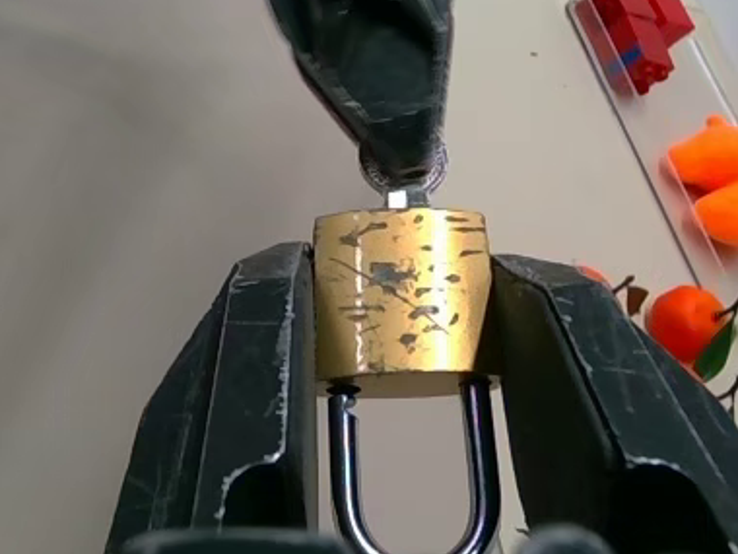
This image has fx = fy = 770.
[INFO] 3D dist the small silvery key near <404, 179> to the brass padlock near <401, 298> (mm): 20
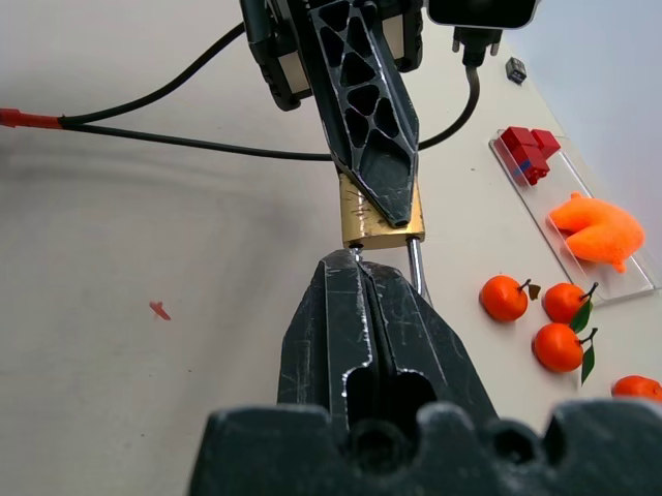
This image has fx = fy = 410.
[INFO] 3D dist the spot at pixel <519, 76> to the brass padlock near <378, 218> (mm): 689
